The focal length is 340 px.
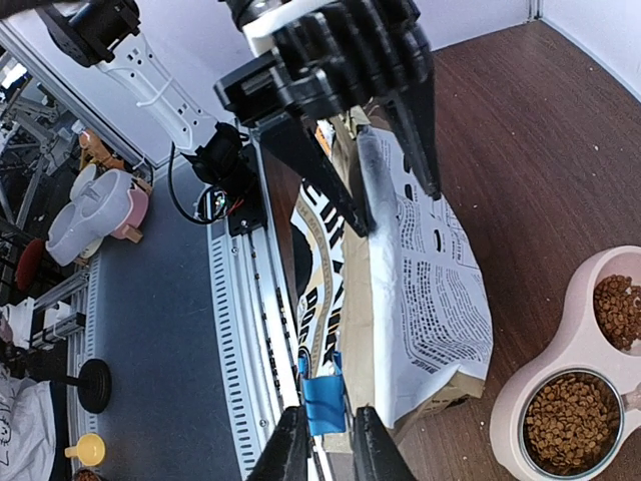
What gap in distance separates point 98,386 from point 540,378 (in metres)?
0.70

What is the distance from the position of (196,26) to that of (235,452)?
700 millimetres

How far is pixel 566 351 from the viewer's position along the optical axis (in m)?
0.28

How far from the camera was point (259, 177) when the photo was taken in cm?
59.8

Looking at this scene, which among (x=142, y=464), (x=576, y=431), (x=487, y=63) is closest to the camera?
(x=576, y=431)

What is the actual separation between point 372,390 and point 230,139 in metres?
0.45

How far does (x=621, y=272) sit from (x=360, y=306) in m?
0.38

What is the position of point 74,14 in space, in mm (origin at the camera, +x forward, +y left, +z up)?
(247, 278, 247)

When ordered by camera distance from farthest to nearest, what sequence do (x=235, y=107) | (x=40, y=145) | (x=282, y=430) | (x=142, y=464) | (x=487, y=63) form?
(x=40, y=145), (x=487, y=63), (x=142, y=464), (x=235, y=107), (x=282, y=430)

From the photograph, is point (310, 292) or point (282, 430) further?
point (310, 292)

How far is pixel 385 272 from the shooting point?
17.3cm

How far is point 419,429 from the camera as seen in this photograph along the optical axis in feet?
1.11

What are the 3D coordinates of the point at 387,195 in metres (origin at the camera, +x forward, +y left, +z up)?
(0.194, -0.036, 0.024)

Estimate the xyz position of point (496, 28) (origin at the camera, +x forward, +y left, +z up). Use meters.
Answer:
(0.590, -0.378, 0.465)

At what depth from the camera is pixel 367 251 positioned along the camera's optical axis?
7.23 inches

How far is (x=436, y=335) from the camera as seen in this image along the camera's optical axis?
0.697 feet

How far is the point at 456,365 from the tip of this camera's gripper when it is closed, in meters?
0.11

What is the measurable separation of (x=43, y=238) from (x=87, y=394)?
10.032ft

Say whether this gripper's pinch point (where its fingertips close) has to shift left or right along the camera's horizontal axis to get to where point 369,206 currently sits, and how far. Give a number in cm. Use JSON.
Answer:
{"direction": "right", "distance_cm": 2.3}

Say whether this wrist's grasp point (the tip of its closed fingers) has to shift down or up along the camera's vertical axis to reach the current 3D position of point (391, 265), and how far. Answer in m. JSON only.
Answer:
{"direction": "up", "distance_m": 0.041}

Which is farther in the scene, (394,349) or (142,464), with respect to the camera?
(142,464)

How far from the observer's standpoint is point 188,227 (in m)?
0.61

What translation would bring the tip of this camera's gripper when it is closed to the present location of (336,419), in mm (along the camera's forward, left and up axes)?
(3, -2, -2)

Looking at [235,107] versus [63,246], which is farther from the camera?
[63,246]

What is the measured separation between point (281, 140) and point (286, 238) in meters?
0.38

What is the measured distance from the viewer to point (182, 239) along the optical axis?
59.9 centimetres

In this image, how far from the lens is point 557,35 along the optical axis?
522 mm
